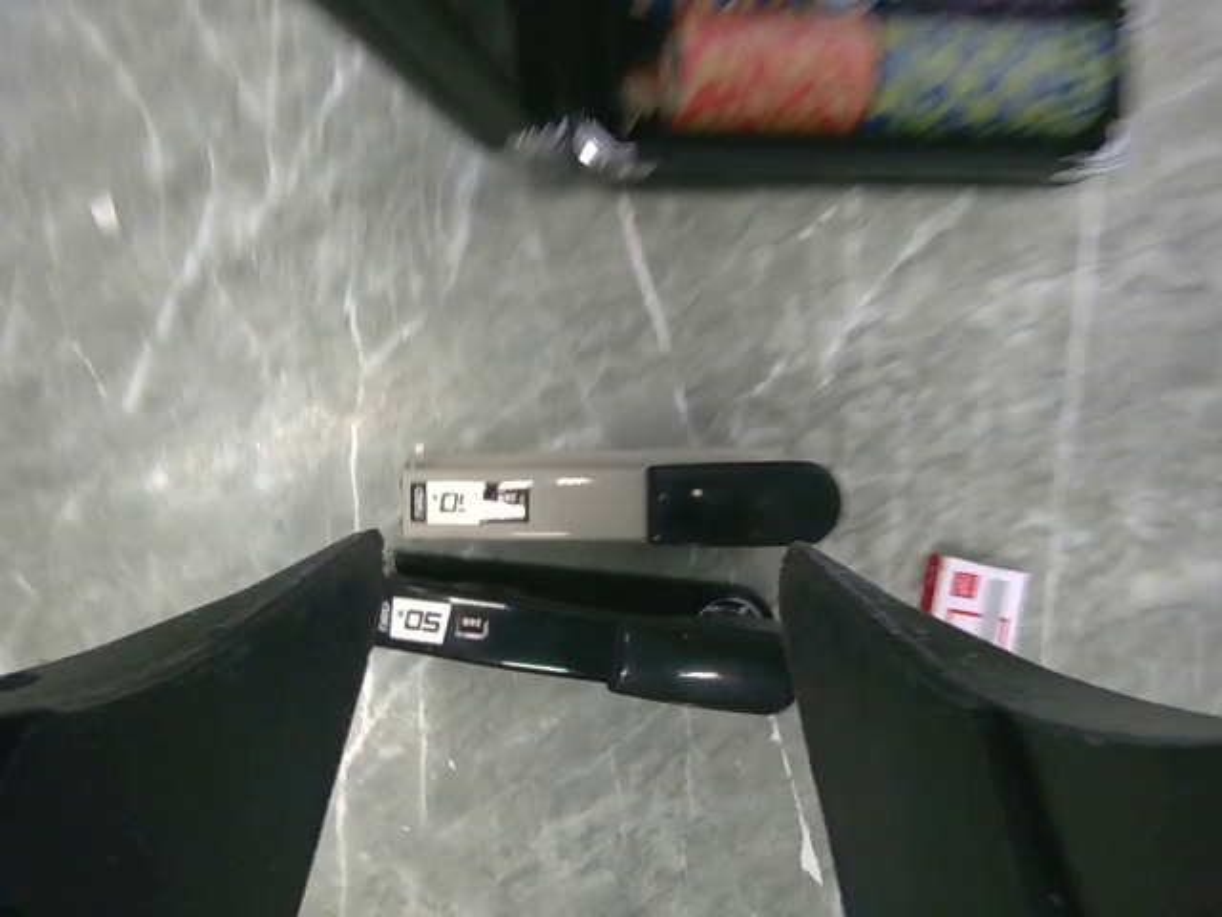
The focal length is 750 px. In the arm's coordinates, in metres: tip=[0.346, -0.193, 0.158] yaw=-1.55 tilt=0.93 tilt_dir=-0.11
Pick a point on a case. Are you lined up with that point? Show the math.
Case: pixel (520, 90)
Where the gripper would land, going straight down: (544, 527)
Offset right in the picture ≈ -0.011 m
Offset up in the picture ≈ 0.125 m
Picture right, in the arm's axes = (cos(yaw), sin(yaw)) = (cos(-1.55), sin(-1.55)) = (0.021, -1.000)
Picture up, in the arm's axes = (-sin(yaw), cos(yaw)) = (1.000, 0.021)
Move = offset right · picture right + offset up · picture up = -0.011 · (0.021, -1.000) + 0.125 · (1.000, 0.021) = (0.125, 0.014) m
Goal = tip + move = (0.346, -0.193) + (0.125, 0.014) = (0.471, -0.179) m
Distance to move = √(0.125² + 0.014²) = 0.126 m
Lined up (within 0.02 m)? 0.126 ≥ 0.02, so no
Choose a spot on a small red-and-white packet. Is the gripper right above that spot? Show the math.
Small red-and-white packet: pixel (974, 597)
Where the gripper would land, going straight down: (544, 527)
Offset right in the picture ≈ 0.174 m
Offset up in the picture ≈ -0.030 m
Picture right, in the arm's axes = (cos(yaw), sin(yaw)) = (cos(-1.55), sin(-1.55)) = (0.021, -1.000)
Picture up, in the arm's axes = (-sin(yaw), cos(yaw)) = (1.000, 0.021)
Move = offset right · picture right + offset up · picture up = 0.174 · (0.021, -1.000) + (-0.030) · (1.000, 0.021) = (-0.026, -0.175) m
Goal = tip + move = (0.346, -0.193) + (-0.026, -0.175) = (0.320, -0.368) m
Distance to move = √((-0.026)² + (-0.175)²) = 0.177 m
Lined up (within 0.02 m)? 0.177 ≥ 0.02, so no
